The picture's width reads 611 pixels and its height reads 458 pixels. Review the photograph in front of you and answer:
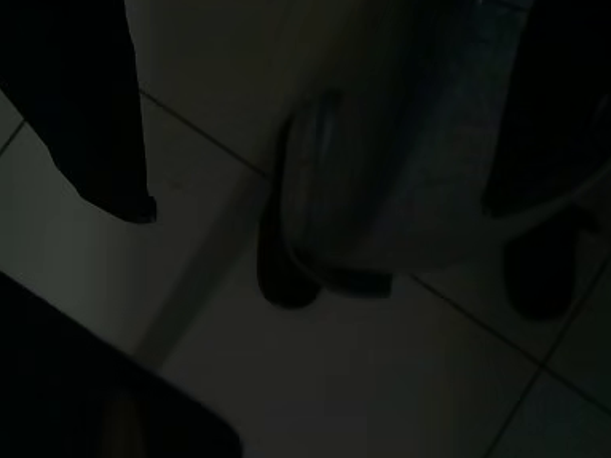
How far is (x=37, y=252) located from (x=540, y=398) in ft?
1.730

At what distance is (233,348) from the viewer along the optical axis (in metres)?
0.616

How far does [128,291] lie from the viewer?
614 mm

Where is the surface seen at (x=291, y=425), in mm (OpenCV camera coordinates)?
(-14, 195, 613)

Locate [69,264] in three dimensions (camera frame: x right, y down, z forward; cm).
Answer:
(-23.4, 3.5, 61.2)

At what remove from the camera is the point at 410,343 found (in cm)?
63.6

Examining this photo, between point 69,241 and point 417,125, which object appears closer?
point 417,125

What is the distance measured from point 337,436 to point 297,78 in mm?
365

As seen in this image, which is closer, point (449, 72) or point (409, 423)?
point (449, 72)

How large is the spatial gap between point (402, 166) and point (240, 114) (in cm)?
49.8

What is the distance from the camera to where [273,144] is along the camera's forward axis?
650 mm

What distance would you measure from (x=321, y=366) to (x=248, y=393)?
78 millimetres

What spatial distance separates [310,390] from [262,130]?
0.875 ft

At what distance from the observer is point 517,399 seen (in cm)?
64.1

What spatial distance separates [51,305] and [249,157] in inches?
9.68

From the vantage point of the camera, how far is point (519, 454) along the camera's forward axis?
634mm

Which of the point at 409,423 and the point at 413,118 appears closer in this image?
the point at 413,118

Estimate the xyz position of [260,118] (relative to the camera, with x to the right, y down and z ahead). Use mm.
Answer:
(-46, -111, 652)

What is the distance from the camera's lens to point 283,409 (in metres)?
0.613

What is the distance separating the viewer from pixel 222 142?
2.113 ft

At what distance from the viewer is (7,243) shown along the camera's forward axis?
0.608 m
